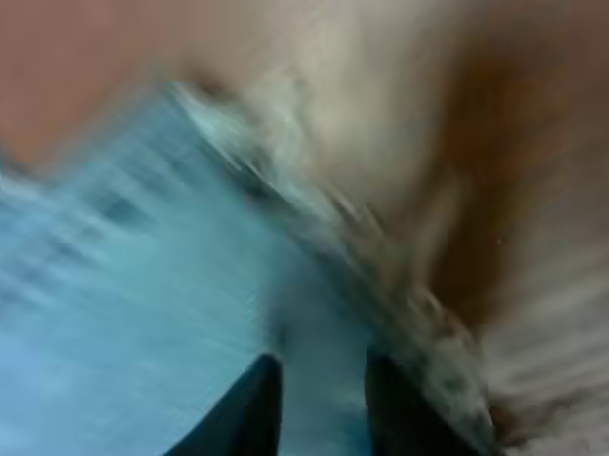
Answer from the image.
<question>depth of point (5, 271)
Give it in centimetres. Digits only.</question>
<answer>13.1</answer>
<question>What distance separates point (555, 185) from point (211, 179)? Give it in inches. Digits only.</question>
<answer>2.9</answer>
